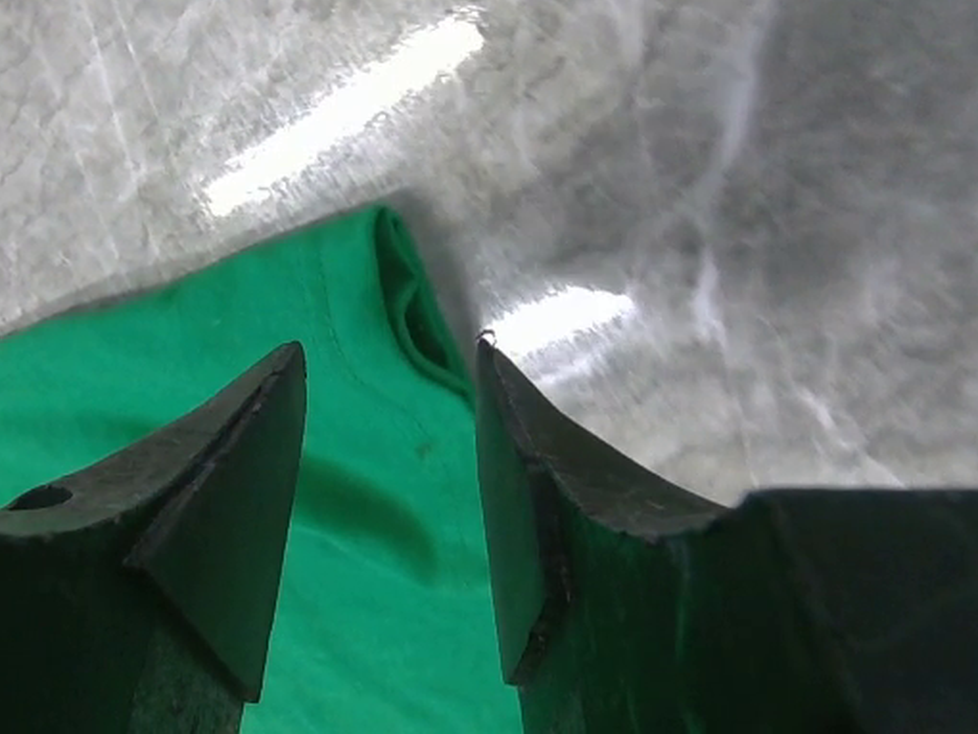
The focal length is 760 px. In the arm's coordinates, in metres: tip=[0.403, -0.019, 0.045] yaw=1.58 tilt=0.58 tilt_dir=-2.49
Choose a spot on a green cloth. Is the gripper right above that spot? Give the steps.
Green cloth: pixel (384, 642)
Where the gripper would land: (445, 295)
Gap right in the picture ≈ -0.019 m
Gap up in the picture ≈ -0.127 m
Picture right, in the arm's axes = (cos(yaw), sin(yaw)) = (cos(1.58), sin(1.58)) = (-0.009, 1.000)
Picture up, in the arm's axes = (-sin(yaw), cos(yaw)) = (-1.000, -0.009)
Move = gap right × picture right + gap up × picture up = -0.019 × (-0.009, 1.000) + (-0.127) × (-1.000, -0.009) = (0.127, -0.018) m
New position = tip + move = (0.403, -0.019) + (0.127, -0.018) = (0.530, -0.037) m
Distance to move = √(0.127² + (-0.018)²) = 0.128 m
Lined up (within 0.02 m)? 0.128 ≥ 0.02, so no
